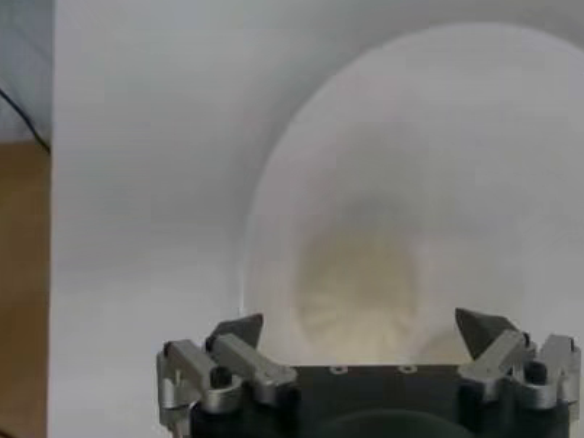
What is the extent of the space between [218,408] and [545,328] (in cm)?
27.0

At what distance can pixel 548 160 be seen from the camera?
31.4 centimetres

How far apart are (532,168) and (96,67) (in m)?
0.289

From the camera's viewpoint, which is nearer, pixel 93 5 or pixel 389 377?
pixel 389 377

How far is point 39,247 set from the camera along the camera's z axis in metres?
0.970

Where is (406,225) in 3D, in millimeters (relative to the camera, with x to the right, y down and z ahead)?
(77, 4, 312)

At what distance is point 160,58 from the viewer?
0.982ft

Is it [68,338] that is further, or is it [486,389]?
[68,338]

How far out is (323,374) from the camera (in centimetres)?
16.3

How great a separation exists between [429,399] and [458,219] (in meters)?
0.191

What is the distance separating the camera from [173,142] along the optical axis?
0.303m

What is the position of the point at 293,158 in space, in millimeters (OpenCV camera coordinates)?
(2, -38, 302)

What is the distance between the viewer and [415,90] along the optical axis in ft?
0.995

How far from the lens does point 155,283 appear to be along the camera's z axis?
0.308m

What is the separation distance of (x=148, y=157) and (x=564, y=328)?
30.6 centimetres

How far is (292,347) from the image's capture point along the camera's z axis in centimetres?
31.2

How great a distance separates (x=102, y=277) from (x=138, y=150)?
0.081m

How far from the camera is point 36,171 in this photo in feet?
3.136

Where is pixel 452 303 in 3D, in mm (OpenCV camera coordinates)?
(110, 58, 318)

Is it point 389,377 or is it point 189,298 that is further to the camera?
point 189,298

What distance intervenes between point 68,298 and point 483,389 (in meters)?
0.254
